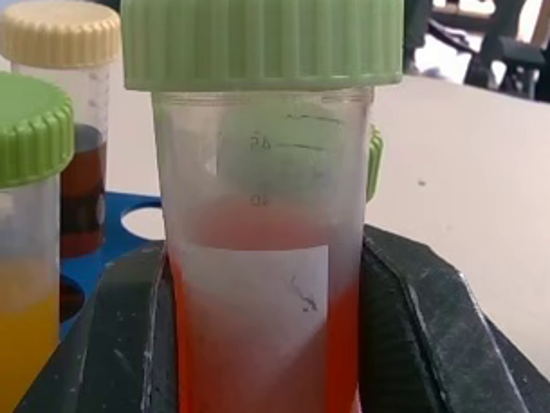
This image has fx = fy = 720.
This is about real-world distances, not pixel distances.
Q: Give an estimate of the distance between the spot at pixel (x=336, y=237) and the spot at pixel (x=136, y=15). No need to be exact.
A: 34 mm
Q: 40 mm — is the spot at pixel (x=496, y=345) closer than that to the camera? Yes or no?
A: No
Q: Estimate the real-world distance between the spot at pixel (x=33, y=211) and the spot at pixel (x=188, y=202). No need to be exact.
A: 64 mm
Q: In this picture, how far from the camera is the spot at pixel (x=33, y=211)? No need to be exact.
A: 135 mm
